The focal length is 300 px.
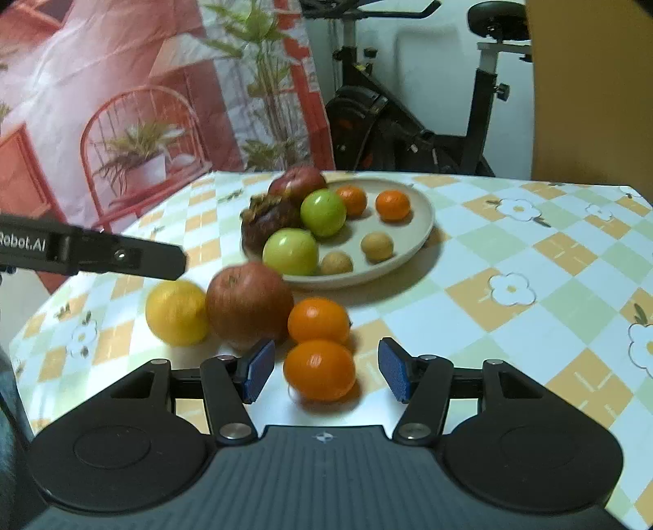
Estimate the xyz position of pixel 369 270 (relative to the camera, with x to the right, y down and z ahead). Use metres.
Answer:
(0.032, 0.001, 0.210)

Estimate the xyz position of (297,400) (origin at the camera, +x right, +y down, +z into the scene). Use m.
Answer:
(-0.015, 0.078, 0.167)

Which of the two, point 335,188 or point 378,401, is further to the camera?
point 335,188

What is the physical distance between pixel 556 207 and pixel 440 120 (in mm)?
942

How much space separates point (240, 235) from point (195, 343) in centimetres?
16.3

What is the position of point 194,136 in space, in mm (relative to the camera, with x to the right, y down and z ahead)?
(-395, -402, 812)

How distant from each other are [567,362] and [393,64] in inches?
50.70

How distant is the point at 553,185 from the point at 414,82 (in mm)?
961

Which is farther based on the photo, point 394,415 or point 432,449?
point 394,415

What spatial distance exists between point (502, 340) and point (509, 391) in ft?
0.378

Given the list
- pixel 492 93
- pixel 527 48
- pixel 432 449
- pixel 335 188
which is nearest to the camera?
pixel 432 449

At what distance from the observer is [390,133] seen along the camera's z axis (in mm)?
976

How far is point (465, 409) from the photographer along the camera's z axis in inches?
5.06

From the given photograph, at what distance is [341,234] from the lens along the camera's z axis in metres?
0.292

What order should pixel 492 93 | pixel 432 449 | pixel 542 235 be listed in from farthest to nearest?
pixel 492 93, pixel 542 235, pixel 432 449

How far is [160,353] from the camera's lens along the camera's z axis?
0.217m

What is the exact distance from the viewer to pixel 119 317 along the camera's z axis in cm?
26.7

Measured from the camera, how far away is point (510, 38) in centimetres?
48.2

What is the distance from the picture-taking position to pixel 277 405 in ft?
0.547

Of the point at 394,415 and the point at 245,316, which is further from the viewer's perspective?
the point at 245,316

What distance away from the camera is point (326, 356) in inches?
6.12

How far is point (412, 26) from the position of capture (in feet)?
2.842

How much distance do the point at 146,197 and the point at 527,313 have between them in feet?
3.108
